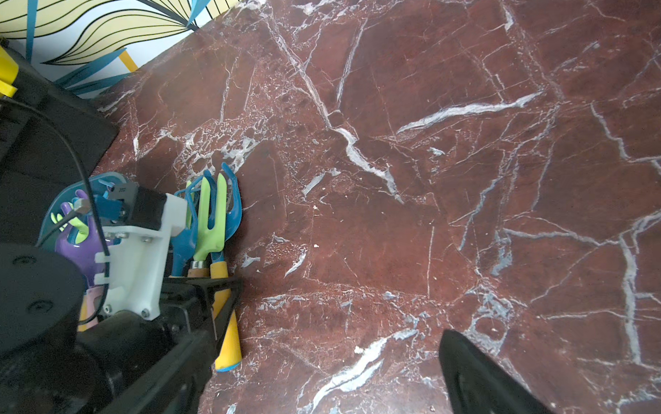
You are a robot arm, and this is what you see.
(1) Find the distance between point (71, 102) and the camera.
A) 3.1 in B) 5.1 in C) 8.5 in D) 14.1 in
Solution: D) 14.1 in
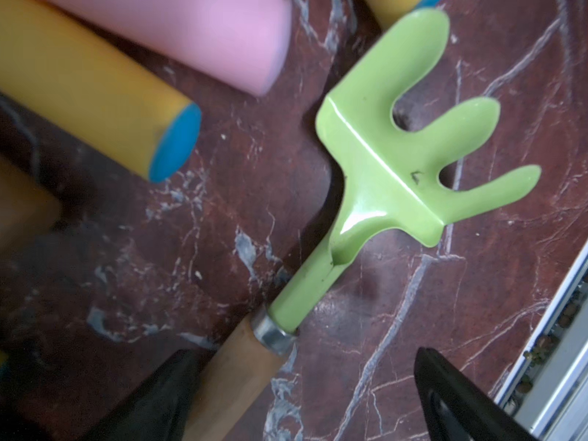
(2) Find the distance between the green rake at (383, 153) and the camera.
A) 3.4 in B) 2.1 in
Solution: A) 3.4 in
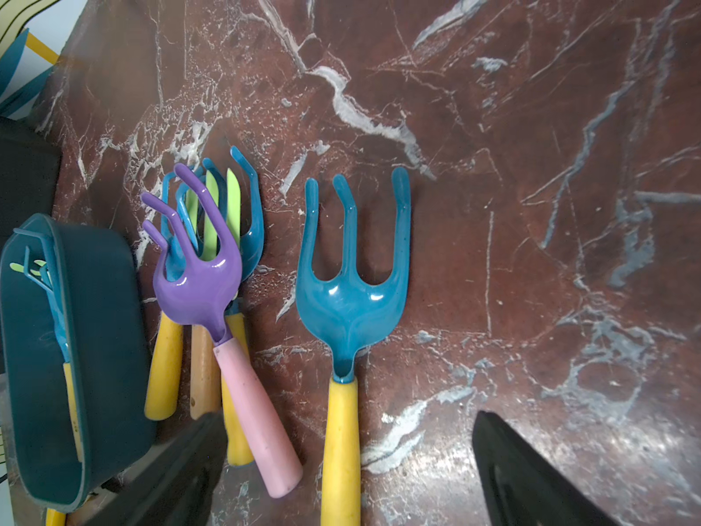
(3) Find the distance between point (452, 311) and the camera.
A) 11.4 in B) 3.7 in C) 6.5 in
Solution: C) 6.5 in
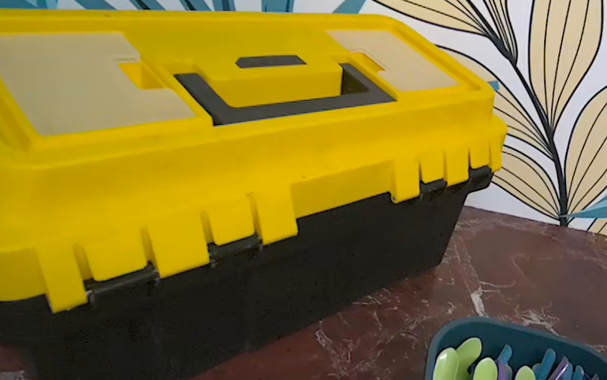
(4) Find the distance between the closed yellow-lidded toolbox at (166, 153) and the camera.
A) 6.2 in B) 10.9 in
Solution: B) 10.9 in
